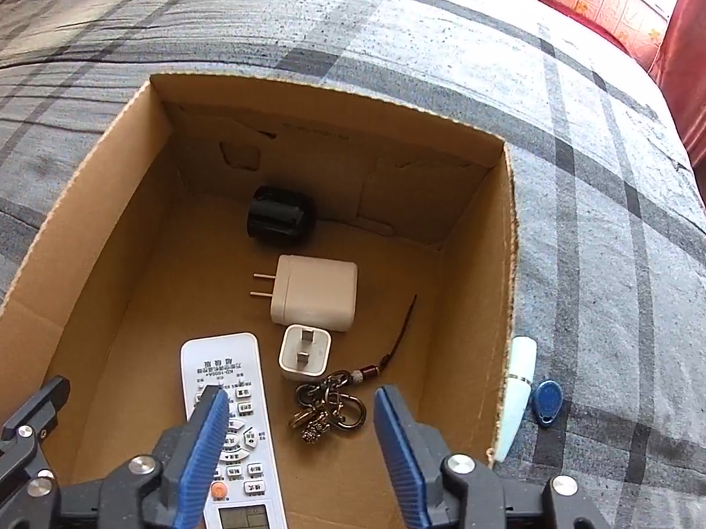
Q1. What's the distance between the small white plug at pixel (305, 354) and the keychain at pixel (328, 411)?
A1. It's about 4.0 centimetres.

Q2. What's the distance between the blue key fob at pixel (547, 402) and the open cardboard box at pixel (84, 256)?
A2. It's about 31.1 centimetres.

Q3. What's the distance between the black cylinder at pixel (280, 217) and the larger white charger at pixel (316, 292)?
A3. It's about 5.6 centimetres.

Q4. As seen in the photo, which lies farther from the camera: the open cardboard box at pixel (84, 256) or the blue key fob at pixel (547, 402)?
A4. The blue key fob, I'd say.

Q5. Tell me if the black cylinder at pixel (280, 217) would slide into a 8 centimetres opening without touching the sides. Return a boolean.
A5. True

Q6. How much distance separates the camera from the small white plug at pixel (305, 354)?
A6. It's 19.5 centimetres away.

